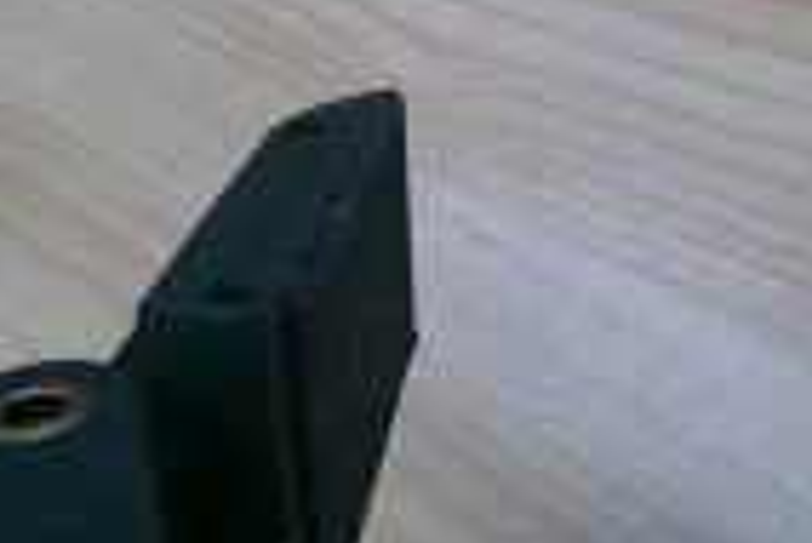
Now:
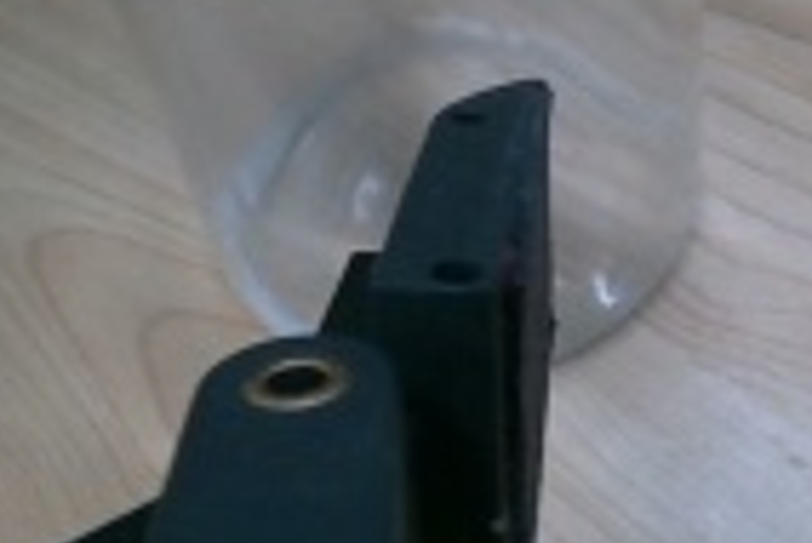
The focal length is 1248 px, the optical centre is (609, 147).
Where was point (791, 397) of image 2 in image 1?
[481, 177]
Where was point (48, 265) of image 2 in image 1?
out of view
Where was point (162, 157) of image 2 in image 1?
out of view
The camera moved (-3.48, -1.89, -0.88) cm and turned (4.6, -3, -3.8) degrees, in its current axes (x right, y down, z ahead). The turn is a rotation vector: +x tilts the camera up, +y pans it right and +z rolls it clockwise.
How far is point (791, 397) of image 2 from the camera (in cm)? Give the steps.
Match in image 1: (481, 177)
Lens distortion: small
With the camera's turn undone = (481, 177) rotated by (-4.6, 3, 3.8) degrees = (541, 271)
Disparity in x = 541 − 791 = -250 px
Pixels from centre = 541 − 609 = -68 px
Depth = (focal length × move right − pixels from centre × move ahead) ÷ disparity = (1248 × (-3.48) − (-68) × (-0.88)) ÷ (-250) = (-4343.04 − 59.84) ÷ (-250) = -4402.88 ÷ (-250) = 17.6 cm
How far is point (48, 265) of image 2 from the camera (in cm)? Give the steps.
Match in image 1: out of view, so can't triangulate
Depth by eye ≈ 20.1 cm
